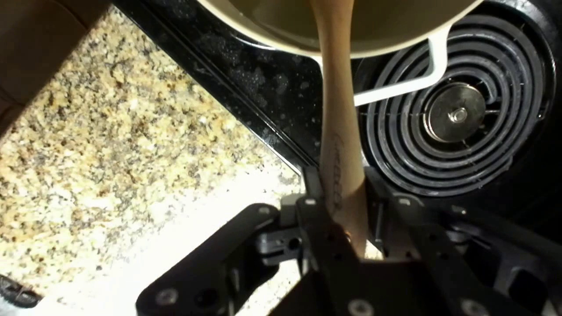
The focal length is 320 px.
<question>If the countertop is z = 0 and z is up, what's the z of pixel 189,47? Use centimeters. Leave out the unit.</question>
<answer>5.7</answer>
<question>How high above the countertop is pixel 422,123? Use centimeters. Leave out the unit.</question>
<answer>6.1</answer>
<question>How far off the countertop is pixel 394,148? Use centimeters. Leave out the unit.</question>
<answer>6.4</answer>
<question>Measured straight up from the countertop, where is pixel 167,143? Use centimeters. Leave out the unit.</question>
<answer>0.0</answer>
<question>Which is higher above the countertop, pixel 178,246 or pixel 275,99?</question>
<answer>pixel 275,99</answer>
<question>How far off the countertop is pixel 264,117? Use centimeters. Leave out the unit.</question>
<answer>5.4</answer>
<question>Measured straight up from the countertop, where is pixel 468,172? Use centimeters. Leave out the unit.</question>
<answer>6.5</answer>
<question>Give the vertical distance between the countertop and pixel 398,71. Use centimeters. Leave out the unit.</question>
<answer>6.1</answer>
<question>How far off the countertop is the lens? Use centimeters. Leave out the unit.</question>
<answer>37.4</answer>
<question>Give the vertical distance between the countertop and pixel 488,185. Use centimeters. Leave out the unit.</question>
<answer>6.3</answer>
